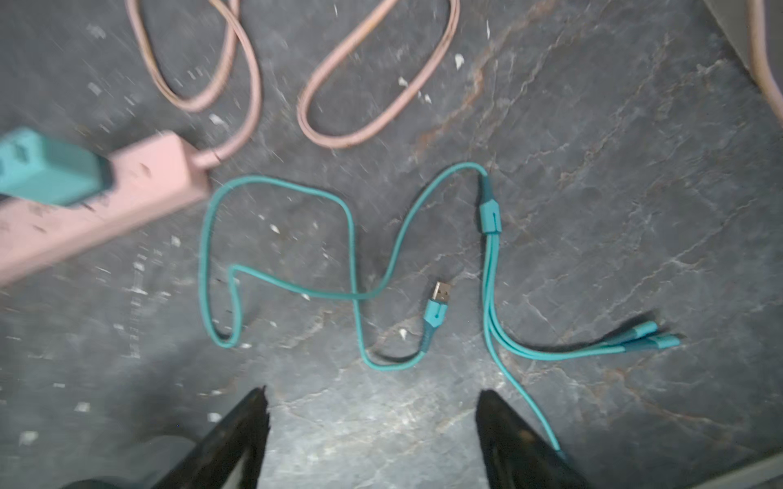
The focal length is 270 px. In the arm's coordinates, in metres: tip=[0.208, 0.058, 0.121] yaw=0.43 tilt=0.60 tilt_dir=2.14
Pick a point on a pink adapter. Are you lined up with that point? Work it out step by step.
Pink adapter: at (161, 180)
Where the gripper would land if lowered straight down: (393, 338)
Gap right in the image ≈ -0.165 m
Gap up in the image ≈ 0.106 m
Image right, in the arm's axes = (cos(yaw), sin(yaw)) = (cos(0.43), sin(0.43)) = (0.909, 0.417)
Image up, in the arm's axes = (-sin(yaw), cos(yaw)) = (-0.417, 0.909)
Move = gap right · image right + gap up · image up = -0.165 · (0.909, 0.417) + 0.106 · (-0.417, 0.909) = (-0.194, 0.028) m
Goal = tip + move = (0.208, 0.058) + (-0.194, 0.028) = (0.014, 0.086) m
Length of the move = √((-0.194)² + 0.028²) = 0.196 m
Lined up (within 0.02 m)? 0.196 ≥ 0.02, so no
